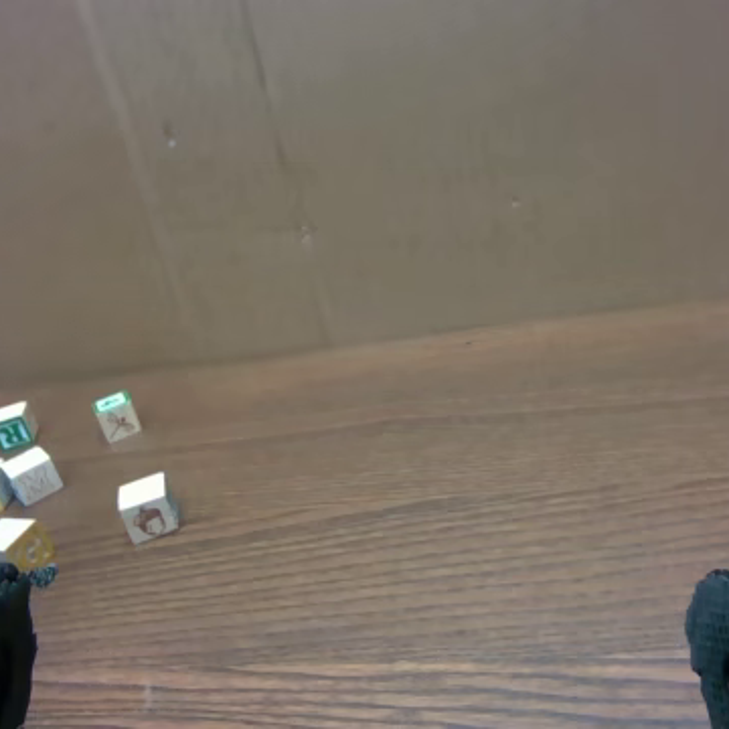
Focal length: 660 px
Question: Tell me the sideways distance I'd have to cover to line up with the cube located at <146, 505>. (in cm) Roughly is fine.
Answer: Left by 15 cm.

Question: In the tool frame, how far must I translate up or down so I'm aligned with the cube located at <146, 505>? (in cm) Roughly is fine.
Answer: Down by 18 cm.

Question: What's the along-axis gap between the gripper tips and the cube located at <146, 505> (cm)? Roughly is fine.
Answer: 27 cm.

